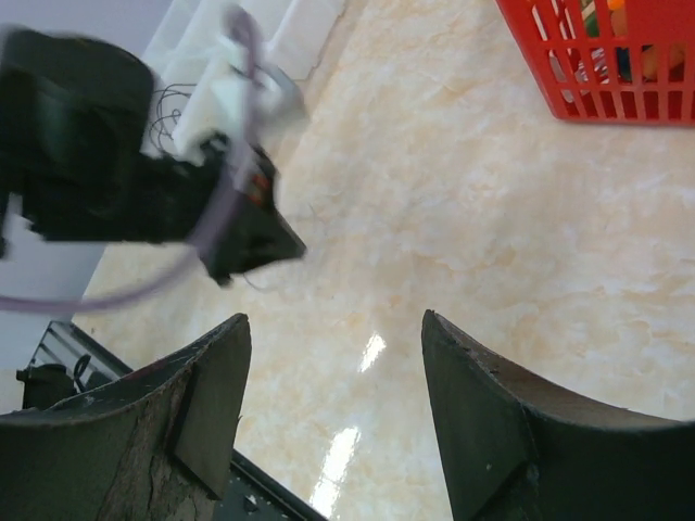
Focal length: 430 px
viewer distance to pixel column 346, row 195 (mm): 497
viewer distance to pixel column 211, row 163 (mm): 299
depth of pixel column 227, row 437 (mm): 115
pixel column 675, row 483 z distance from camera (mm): 42
